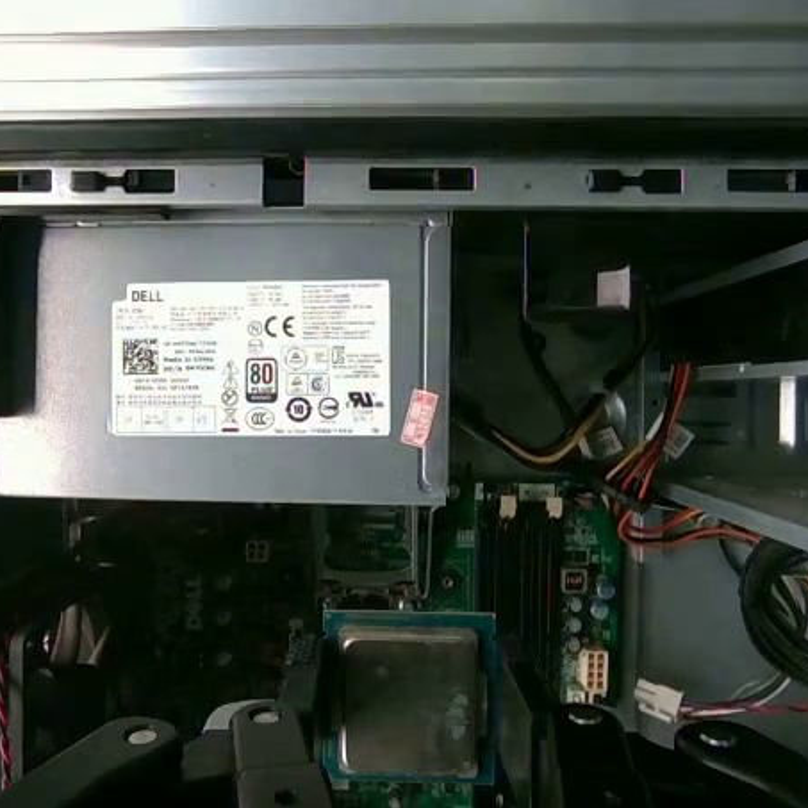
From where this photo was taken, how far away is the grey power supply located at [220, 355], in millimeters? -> 195 millimeters
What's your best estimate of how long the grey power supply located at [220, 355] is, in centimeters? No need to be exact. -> 11 centimeters
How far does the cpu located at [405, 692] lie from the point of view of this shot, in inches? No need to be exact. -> 6 inches
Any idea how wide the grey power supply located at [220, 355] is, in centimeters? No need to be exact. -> 8 centimeters
